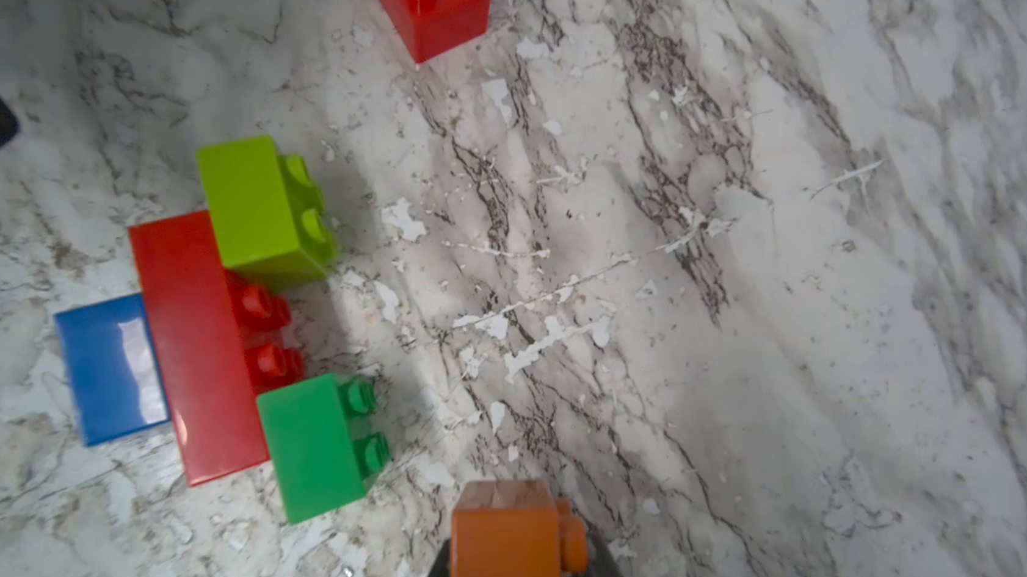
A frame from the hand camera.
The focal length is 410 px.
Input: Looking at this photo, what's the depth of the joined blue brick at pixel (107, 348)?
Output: 10.1 cm
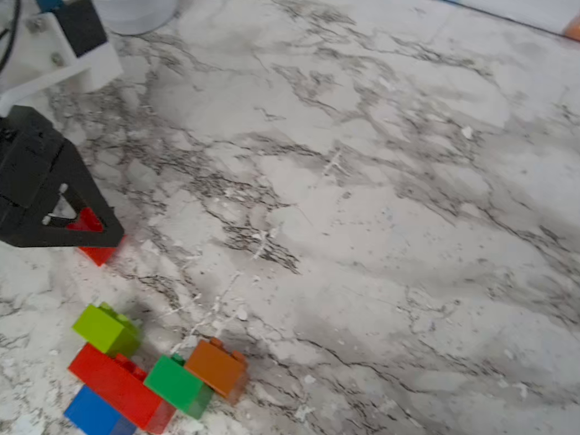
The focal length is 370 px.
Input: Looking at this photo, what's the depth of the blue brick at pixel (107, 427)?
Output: 21.1 cm
